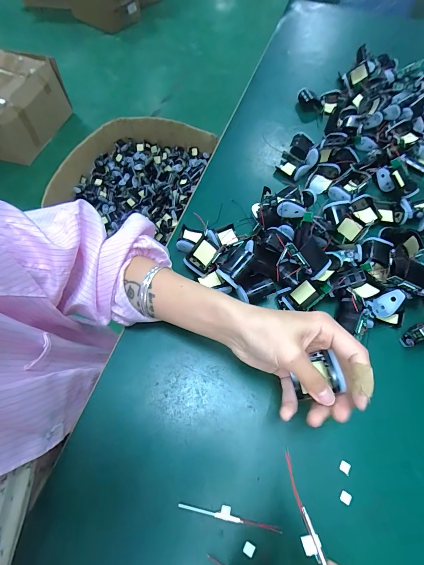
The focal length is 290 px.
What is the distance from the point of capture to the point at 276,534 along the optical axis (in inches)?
10.10

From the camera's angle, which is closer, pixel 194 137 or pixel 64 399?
pixel 64 399

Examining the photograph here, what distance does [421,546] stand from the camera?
0.25 metres

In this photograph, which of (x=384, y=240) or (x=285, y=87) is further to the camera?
(x=285, y=87)

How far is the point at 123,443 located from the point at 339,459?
0.22m

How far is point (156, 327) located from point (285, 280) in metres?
0.17

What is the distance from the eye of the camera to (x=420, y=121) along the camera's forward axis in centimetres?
48.8

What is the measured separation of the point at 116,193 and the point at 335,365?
107.1 cm

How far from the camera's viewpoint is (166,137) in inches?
46.11

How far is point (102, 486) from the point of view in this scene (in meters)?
0.28

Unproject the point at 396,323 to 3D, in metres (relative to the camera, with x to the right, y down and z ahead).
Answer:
(0.219, 0.049, 0.343)

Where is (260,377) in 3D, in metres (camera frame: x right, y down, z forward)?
(0.055, 0.108, 0.328)

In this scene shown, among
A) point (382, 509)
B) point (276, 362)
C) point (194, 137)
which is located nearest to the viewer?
point (276, 362)

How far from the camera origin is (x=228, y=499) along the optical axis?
270 millimetres

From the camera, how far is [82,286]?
0.30 meters

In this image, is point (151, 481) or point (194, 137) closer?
point (151, 481)

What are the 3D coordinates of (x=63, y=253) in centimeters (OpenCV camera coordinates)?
(-13.9, -2.7, 27.1)

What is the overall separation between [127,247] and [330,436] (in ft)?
0.95

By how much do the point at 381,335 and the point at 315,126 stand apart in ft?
1.26

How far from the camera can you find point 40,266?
0.891ft

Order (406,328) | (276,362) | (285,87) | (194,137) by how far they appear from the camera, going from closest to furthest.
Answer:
(276,362)
(406,328)
(285,87)
(194,137)

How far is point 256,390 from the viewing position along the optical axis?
1.048 feet

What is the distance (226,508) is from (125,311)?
212 mm
